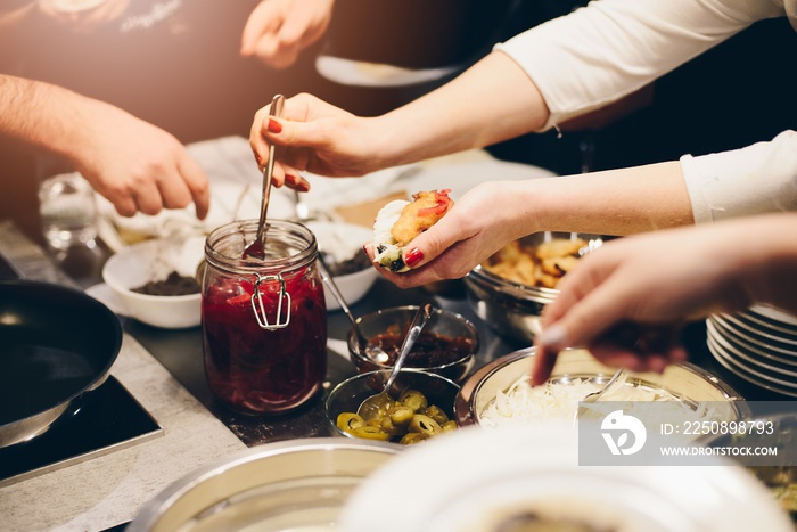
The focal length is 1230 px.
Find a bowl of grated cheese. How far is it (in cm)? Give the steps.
Pixel: (586, 377)
Edges: (459, 393), (741, 398)
Apparent size = √((741 − 459)² + (398 − 393)²) = 282 px
Actual size ≈ 24.1 cm
Distance from the camera = focal length × actual size / apparent size = 1230 × 24.1 / 282 = 105.1 cm
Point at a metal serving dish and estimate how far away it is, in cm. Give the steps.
Pixel: (593, 370)
Edges: (466, 382), (741, 398)
Apparent size = √((741 − 466)² + (398 − 382)²) = 275 px
Actual size ≈ 23.5 cm
Distance from the camera = focal length × actual size / apparent size = 1230 × 23.5 / 275 = 105.1 cm
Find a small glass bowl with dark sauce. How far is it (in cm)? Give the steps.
Pixel: (429, 346)
Edges: (348, 335), (478, 346)
Apparent size = √((478 − 348)² + (346 − 335)²) = 130 px
Actual size ≈ 12.2 cm
Distance from the camera = focal length × actual size / apparent size = 1230 × 12.2 / 130 = 115.4 cm
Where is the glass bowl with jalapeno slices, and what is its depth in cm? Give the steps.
Pixel: (397, 415)
Edges: (325, 410), (453, 404)
Apparent size = √((453 − 325)² + (410 − 404)²) = 128 px
Actual size ≈ 10.8 cm
Distance from the camera = focal length × actual size / apparent size = 1230 × 10.8 / 128 = 103.8 cm
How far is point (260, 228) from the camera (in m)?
1.11
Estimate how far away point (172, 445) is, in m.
1.06
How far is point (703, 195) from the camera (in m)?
1.04
